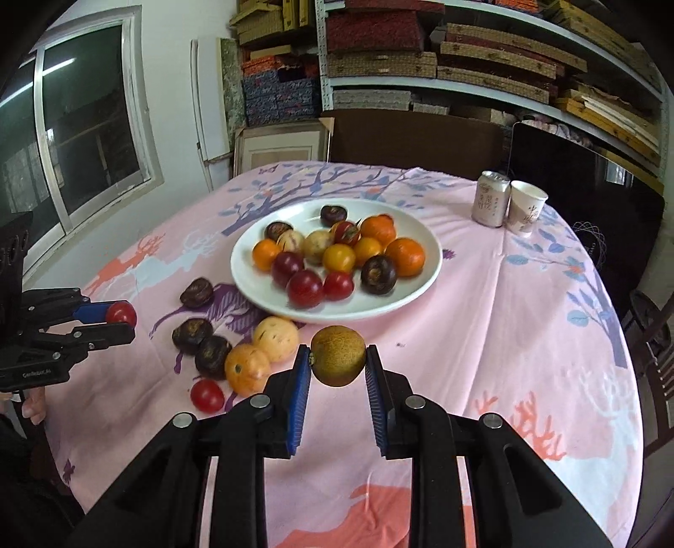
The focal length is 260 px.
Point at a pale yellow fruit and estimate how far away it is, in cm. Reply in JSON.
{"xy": [338, 349], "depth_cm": 11.0}
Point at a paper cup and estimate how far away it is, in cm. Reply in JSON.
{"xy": [527, 198], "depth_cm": 32.6}
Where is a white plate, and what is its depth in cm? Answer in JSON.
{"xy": [256, 284], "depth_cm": 28.9}
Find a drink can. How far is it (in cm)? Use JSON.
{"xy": [492, 193], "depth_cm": 36.3}
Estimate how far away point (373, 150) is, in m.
1.134
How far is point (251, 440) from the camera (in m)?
0.058
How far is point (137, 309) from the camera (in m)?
0.280
